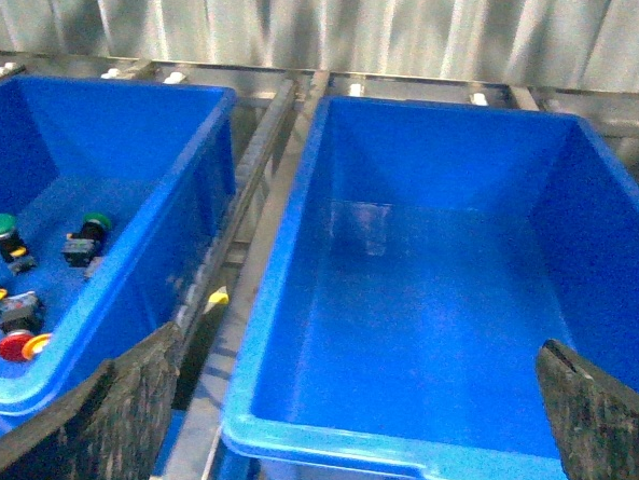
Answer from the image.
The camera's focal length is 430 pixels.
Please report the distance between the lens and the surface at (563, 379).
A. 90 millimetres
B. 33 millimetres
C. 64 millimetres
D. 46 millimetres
A. 90 millimetres
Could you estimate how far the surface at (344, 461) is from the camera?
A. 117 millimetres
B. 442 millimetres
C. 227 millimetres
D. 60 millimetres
C. 227 millimetres
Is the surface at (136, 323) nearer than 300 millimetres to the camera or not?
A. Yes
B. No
B. No
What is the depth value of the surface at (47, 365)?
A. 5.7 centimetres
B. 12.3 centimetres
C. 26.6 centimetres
C. 26.6 centimetres
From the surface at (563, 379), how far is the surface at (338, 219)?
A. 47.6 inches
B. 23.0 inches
B. 23.0 inches
